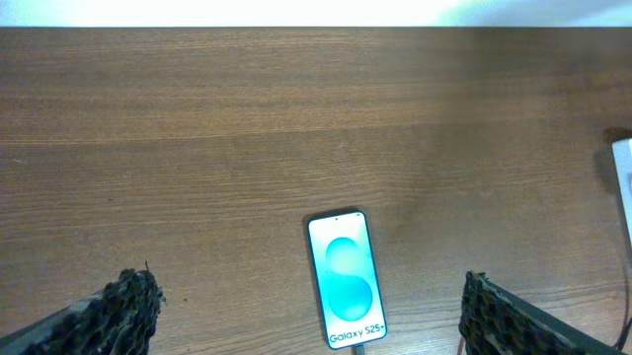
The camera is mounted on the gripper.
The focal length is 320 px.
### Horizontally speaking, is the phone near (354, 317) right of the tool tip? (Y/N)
Y

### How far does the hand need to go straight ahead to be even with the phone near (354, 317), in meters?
0.206

